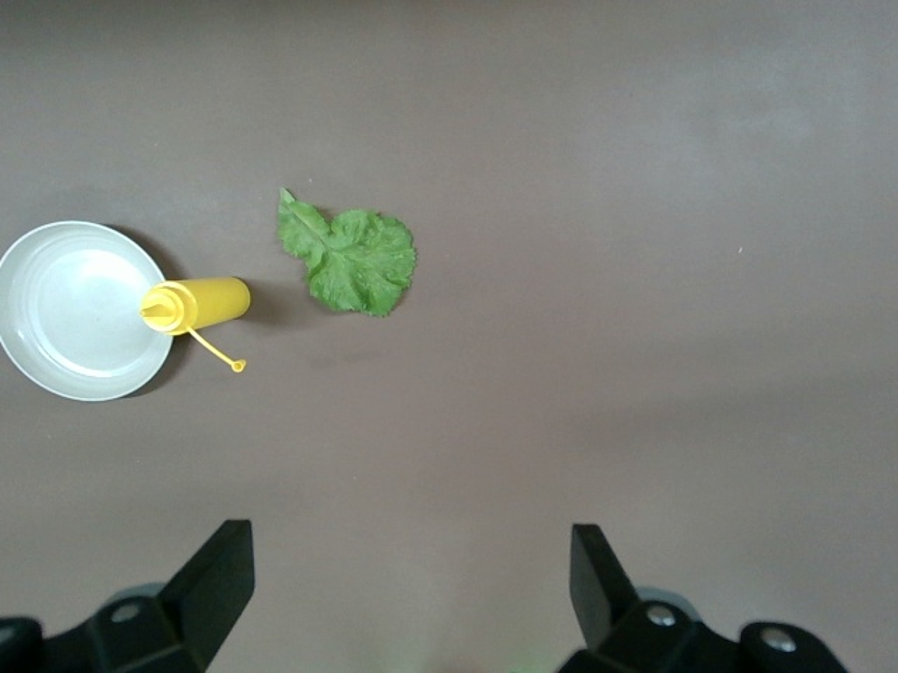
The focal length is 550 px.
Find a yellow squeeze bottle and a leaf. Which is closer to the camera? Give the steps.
Yellow squeeze bottle: pixel (176, 307), depth ≈ 46.0 cm
Leaf: pixel (359, 258), depth ≈ 59.5 cm
Compare the depths: 46.0 < 59.5
Answer: yellow squeeze bottle
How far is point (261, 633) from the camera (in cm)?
67.8
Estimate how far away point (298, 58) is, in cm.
56.9
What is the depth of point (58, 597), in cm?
66.8
